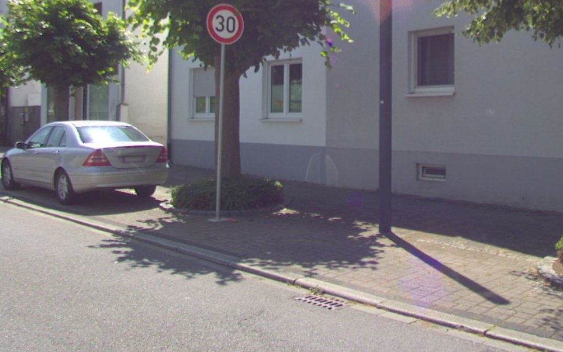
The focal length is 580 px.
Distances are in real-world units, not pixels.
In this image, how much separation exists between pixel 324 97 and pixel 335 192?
2.37m

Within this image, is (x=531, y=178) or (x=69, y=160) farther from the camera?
(x=69, y=160)

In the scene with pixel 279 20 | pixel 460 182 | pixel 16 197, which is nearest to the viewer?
pixel 279 20

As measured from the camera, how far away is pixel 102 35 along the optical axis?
49.7 ft

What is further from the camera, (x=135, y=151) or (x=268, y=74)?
(x=268, y=74)

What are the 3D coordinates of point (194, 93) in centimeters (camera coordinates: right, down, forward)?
(-249, -234, 1708)

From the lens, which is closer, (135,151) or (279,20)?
(279,20)

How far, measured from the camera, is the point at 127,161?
33.8 ft

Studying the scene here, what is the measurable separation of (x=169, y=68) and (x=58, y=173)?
1131 centimetres

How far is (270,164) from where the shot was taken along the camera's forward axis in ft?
47.7

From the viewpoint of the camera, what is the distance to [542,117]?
30.2ft

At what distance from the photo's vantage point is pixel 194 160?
668 inches

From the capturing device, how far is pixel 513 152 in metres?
9.68

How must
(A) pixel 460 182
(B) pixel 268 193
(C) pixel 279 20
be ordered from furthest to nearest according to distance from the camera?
(A) pixel 460 182 → (B) pixel 268 193 → (C) pixel 279 20

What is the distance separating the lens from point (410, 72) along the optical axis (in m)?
11.2

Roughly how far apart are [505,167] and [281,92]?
6334mm

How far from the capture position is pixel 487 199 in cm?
1012

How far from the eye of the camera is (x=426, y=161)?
11.0 metres

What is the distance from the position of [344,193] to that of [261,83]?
431cm

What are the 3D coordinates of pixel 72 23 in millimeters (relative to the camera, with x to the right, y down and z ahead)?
(-5041, -3616, 14376)

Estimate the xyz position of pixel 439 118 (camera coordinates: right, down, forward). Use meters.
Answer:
(2.97, -1.04, 10.68)

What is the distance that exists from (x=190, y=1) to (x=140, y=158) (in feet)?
9.89

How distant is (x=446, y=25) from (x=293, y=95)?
466 centimetres
